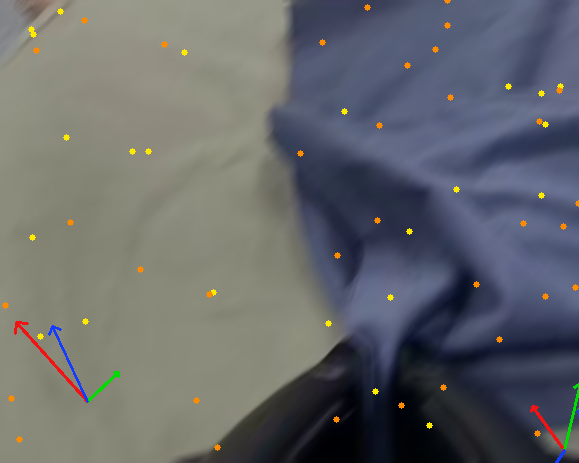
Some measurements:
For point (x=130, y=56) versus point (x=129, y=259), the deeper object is point (x=130, y=56).
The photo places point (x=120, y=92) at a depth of 30.5 cm.
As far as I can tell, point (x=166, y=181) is 21.8 cm from the camera.
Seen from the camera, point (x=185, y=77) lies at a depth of 27.8 cm.
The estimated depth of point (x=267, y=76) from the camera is 24.3 cm.
